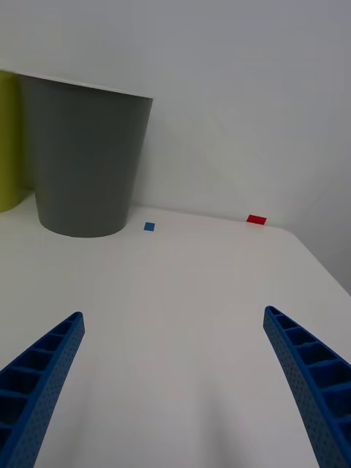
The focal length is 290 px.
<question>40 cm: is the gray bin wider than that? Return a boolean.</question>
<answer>False</answer>
